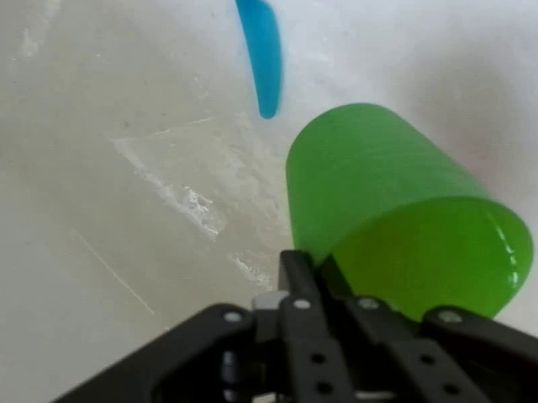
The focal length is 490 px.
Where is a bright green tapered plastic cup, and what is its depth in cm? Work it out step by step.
Pixel: (429, 245)
Edge pixels: (295, 140), (503, 305)
Size in pixels = sqrt((503 - 295)**2 + (305 - 140)**2) = 265 px
True size ~ 10.0 cm
Distance from the camera = focal length * true size / size in pixels = 490 * 10.0 / 265 = 18.5 cm
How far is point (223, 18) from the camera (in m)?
0.337
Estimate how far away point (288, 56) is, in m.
0.329
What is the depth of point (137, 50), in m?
0.362
